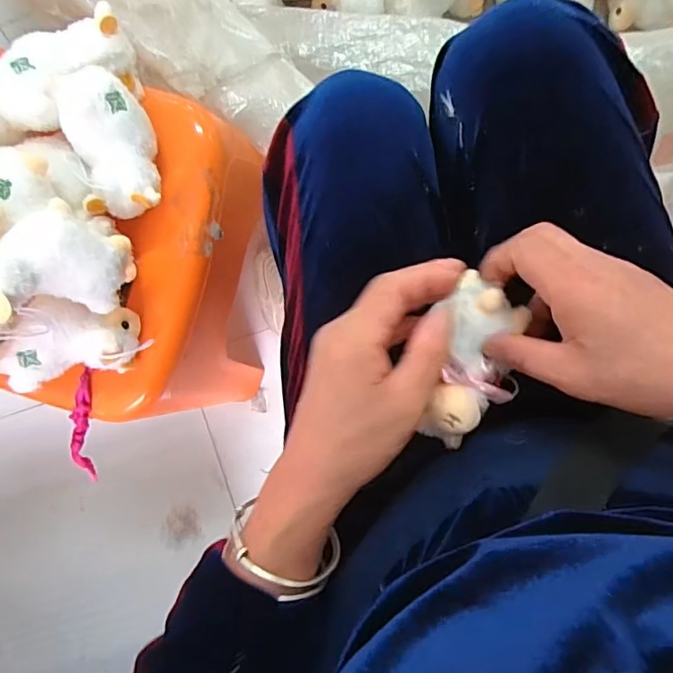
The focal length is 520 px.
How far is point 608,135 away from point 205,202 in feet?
1.093

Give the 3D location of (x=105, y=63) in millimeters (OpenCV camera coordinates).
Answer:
(-200, -237, 449)

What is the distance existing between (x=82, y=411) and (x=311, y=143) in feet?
1.129

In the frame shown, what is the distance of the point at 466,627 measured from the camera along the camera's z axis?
0.239m

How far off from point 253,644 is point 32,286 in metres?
0.291

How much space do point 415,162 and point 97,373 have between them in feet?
1.178

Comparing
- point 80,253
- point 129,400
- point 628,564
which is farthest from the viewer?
point 129,400

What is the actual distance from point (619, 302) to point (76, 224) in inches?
14.66

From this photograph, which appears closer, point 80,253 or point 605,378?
point 605,378

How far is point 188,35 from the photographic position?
1.884ft

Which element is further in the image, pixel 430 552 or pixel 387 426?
pixel 430 552

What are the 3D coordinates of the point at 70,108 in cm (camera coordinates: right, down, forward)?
(-21.6, -18.6, 42.2)

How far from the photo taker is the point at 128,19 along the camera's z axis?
55.4cm

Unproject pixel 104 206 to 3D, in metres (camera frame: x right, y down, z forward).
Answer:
(-0.203, -0.114, 0.454)

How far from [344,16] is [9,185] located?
17.72 inches

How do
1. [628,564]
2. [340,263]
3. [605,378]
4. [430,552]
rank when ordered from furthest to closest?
[340,263], [430,552], [605,378], [628,564]

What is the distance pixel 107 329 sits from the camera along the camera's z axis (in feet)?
1.484

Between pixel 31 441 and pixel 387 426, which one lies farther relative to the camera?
pixel 31 441

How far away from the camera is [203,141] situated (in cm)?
48.4

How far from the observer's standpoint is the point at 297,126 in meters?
0.366

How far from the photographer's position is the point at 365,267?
35.6cm

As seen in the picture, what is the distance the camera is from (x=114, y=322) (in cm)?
46.2

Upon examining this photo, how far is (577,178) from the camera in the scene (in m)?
0.325
